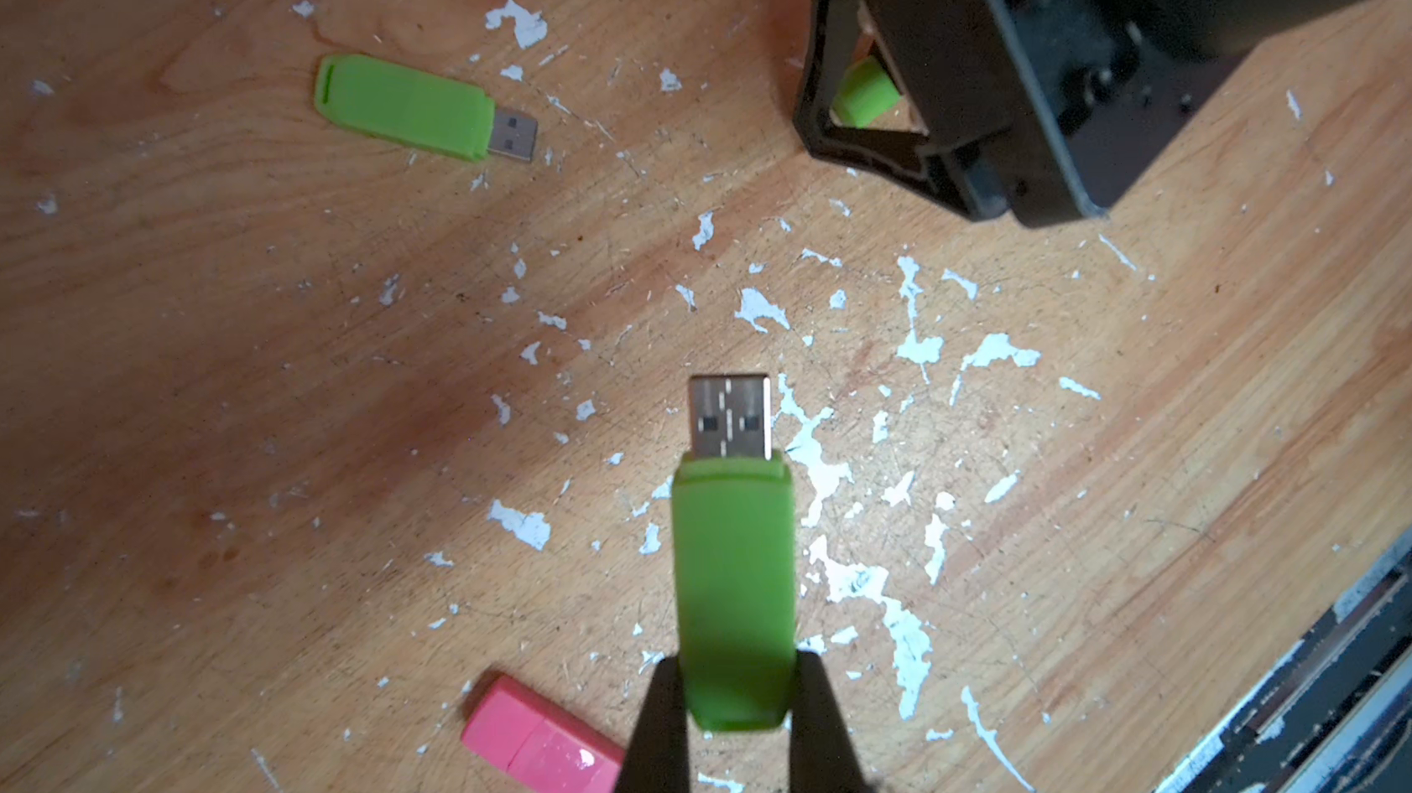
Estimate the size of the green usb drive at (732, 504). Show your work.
Real size ≈ 5.2 cm
Opposite edges: (730, 373), (737, 731)
Size in pixels = √((737 - 730)² + (731 - 373)²) = 358 px
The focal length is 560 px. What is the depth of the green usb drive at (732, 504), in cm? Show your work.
Distance = focal length × real size / size in pixels = 560 × 5.2 / 358 = 8.1 cm
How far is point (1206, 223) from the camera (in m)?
0.22
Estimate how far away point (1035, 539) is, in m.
0.21
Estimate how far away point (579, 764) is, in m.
0.17
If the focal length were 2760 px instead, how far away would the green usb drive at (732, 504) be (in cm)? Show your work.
Distance = focal length × real size / size in pixels = 2760 × 5.2 / 358 = 40.1 cm
